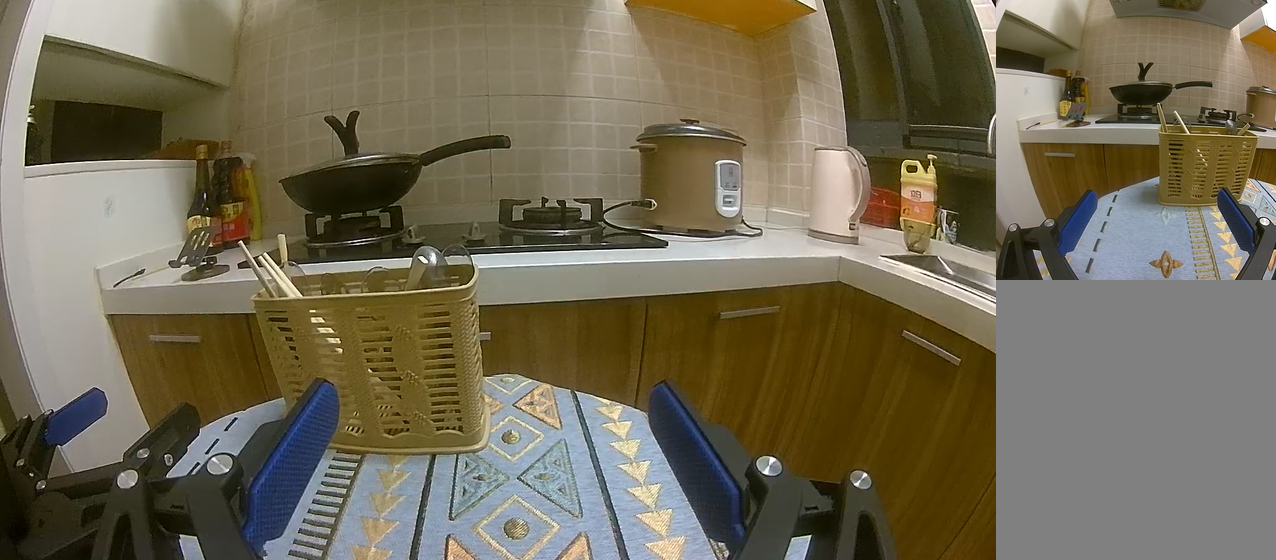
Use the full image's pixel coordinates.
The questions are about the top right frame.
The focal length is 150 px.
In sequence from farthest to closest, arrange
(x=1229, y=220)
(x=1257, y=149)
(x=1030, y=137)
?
(x=1030, y=137) → (x=1257, y=149) → (x=1229, y=220)

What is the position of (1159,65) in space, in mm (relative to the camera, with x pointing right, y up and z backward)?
(139, 511, -925)

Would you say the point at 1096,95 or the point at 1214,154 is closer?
the point at 1214,154

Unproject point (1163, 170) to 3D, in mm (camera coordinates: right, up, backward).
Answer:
(48, -52, -255)

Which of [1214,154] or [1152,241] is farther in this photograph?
[1214,154]

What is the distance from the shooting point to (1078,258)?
155mm

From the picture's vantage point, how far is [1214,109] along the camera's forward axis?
0.76 meters

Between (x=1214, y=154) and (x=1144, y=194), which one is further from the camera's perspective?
(x=1144, y=194)

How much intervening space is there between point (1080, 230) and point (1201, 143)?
0.683 ft

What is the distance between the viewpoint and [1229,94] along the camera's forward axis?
911 millimetres

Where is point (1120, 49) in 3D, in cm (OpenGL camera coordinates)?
(-13.0, 63.7, -92.0)

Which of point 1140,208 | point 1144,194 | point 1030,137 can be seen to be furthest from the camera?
point 1030,137

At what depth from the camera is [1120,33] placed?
0.89 metres

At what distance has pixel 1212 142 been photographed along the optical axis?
21.7 cm

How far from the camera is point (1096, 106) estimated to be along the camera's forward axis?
1034mm

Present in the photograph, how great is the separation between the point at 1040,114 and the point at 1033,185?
1.122 ft

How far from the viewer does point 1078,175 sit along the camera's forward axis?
20.39 inches

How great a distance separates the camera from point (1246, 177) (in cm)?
22.7

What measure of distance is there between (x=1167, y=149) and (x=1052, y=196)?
585 mm

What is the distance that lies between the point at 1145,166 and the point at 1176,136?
274 mm

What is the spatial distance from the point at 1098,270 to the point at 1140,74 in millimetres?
721

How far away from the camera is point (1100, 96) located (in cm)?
101.5

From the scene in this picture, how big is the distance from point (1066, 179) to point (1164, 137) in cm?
45.8
